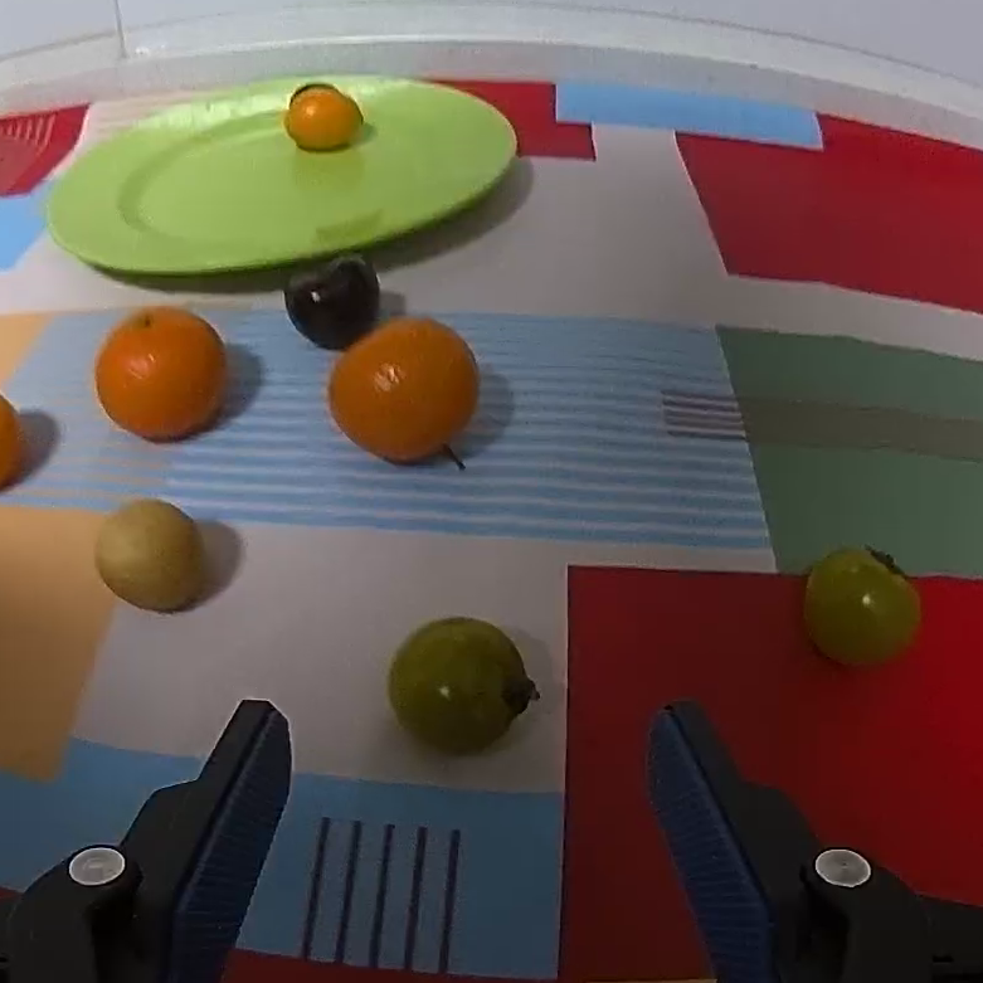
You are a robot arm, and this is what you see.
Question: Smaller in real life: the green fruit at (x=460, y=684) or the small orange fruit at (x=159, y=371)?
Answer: the green fruit

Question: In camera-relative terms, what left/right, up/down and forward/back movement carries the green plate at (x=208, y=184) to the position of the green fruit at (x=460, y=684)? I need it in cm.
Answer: 12.2cm to the right, then 18.7cm down, then 18.7cm back

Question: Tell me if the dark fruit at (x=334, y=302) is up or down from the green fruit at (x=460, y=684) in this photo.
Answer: up

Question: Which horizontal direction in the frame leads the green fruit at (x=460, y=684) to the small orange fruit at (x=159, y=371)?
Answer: left

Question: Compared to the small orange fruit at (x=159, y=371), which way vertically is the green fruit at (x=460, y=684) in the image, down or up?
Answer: down

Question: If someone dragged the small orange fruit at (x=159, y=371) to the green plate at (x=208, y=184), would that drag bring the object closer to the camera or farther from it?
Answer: farther

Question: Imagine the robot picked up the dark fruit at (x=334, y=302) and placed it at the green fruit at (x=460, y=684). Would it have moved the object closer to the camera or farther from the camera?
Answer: closer

